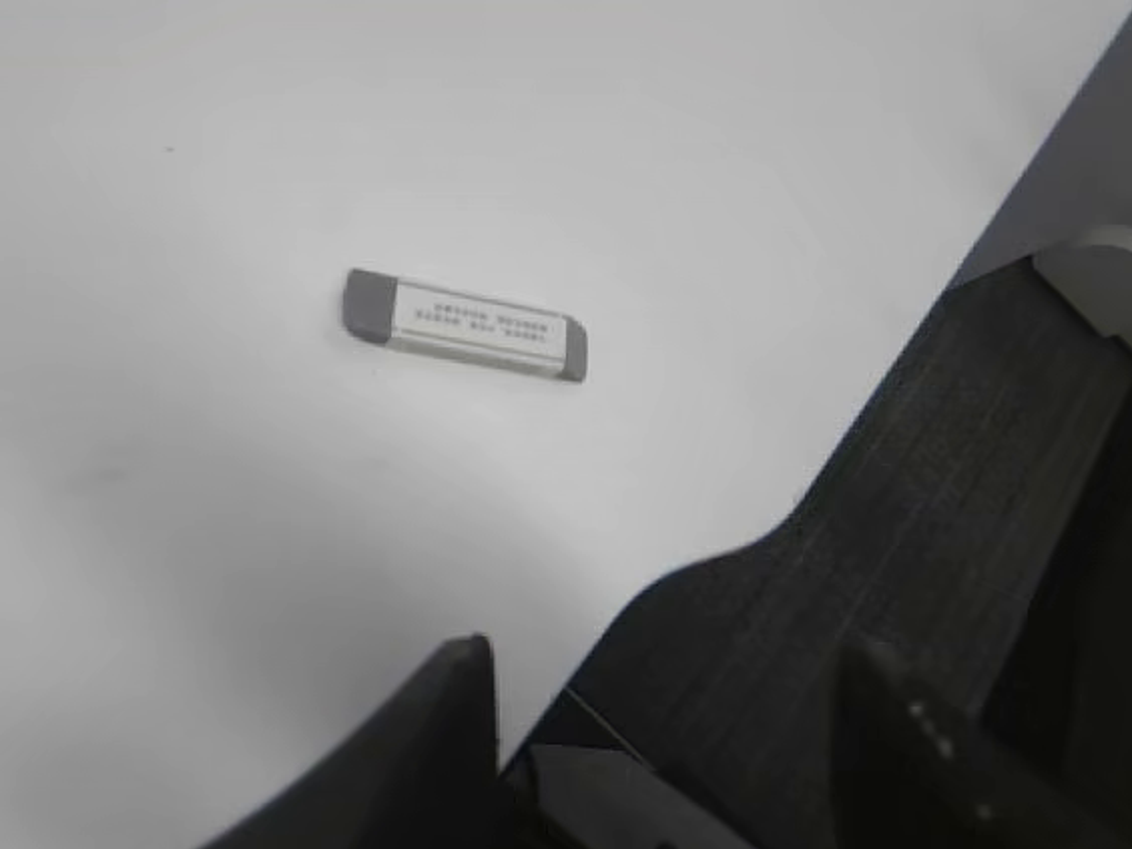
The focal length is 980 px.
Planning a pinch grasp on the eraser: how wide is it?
approx. 0.017 m
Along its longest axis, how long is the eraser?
approx. 0.064 m
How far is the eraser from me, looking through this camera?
approx. 0.245 m
